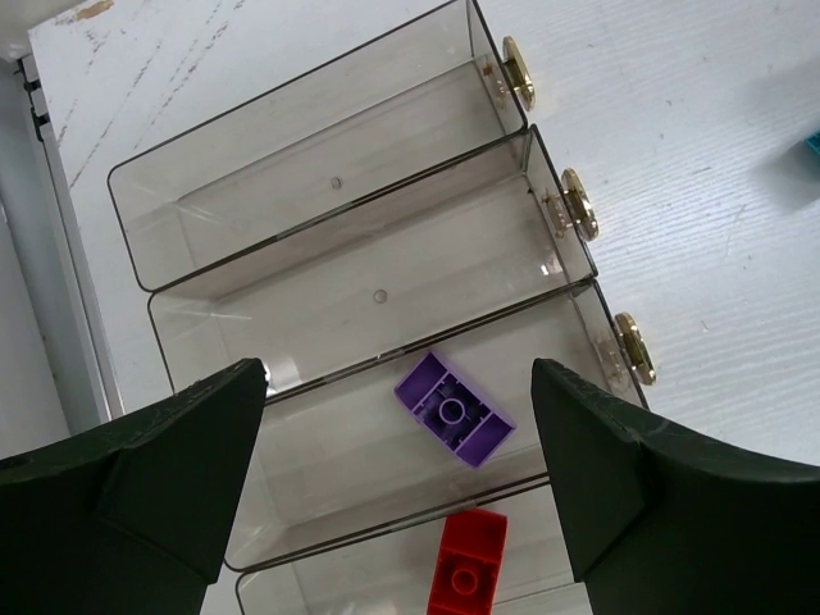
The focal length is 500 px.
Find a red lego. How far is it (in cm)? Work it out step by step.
Position in the image: (470, 551)
Endpoints: (438, 558), (499, 571)
Apparent size = √((499 - 438)² + (571 - 558)²) = 62 px
True size ≈ 3.1 cm
Distance = focal length × true size / apparent size = 500 × 3.1 / 62 = 25.0 cm
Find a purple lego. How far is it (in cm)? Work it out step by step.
Position in the image: (470, 428)
Endpoints: (410, 372), (495, 448)
Apparent size = √((495 - 410)² + (448 - 372)²) = 114 px
True size ≈ 6.1 cm
Distance = focal length × true size / apparent size = 500 × 6.1 / 114 = 26.8 cm
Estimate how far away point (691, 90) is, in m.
0.29
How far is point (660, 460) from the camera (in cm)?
7.3
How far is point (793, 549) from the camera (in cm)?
5.1
